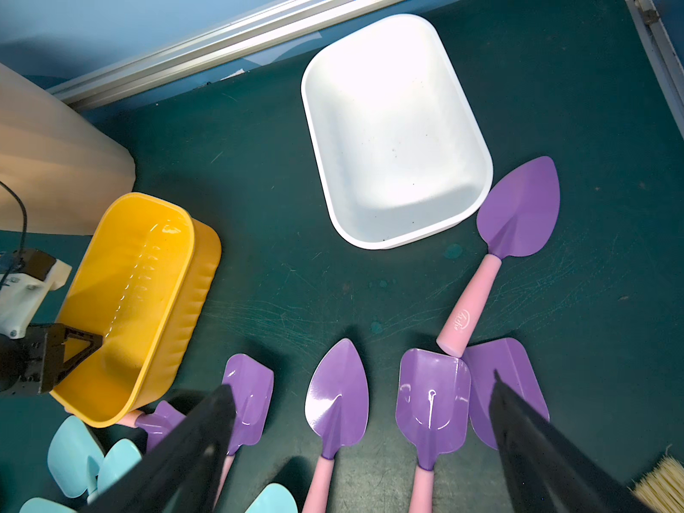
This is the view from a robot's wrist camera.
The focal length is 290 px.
[request] Along the viewing direction, how far away is point x=85, y=287? Reply in plain English.
[reply] The distance between the lens and point x=85, y=287 is 15.9 inches.
[request] Tell me the distance from the viewpoint to point x=438, y=278. Reply in plain English.
[reply] Point x=438, y=278 is at a depth of 12.4 inches.
[request] What's the depth to point x=246, y=334? Reply in plain English.
[reply] The estimated depth of point x=246, y=334 from the camera is 14.8 inches.
[request] Where along the depth axis is point x=460, y=104, counting from the camera? Reply in plain English.
[reply] The estimated depth of point x=460, y=104 from the camera is 11.2 inches.
[request] Depth reading at point x=632, y=421? Reply in plain English.
[reply] The camera is separated from point x=632, y=421 by 9.6 inches.
[request] Find the depth of point x=674, y=264. Reply in plain English.
[reply] Point x=674, y=264 appears at a camera distance of 9.9 inches.
[request] What's the distance to point x=565, y=290 from the camera position? Reply in plain English.
[reply] Point x=565, y=290 is at a depth of 10.8 inches.
